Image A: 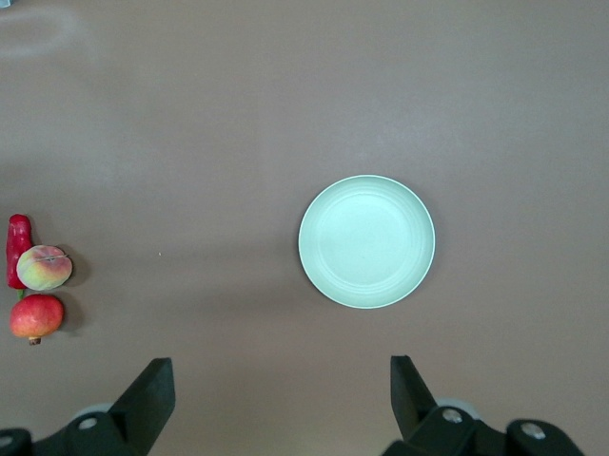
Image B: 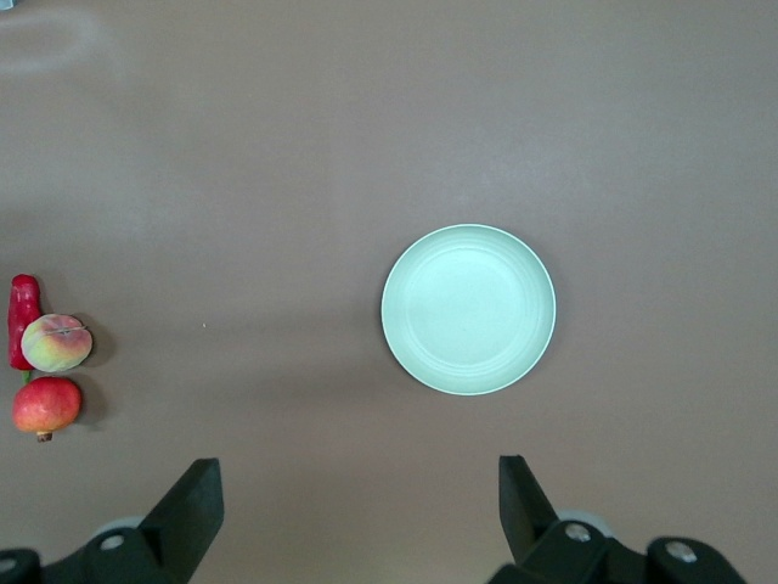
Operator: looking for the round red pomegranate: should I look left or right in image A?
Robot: Left
